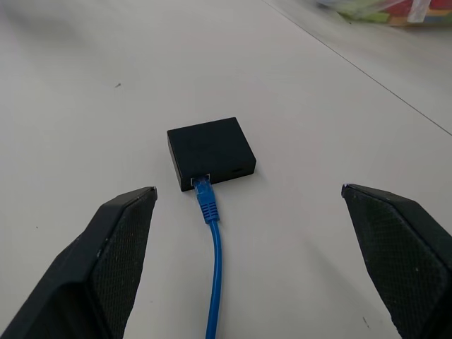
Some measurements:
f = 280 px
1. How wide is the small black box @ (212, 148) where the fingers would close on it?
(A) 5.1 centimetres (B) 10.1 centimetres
A
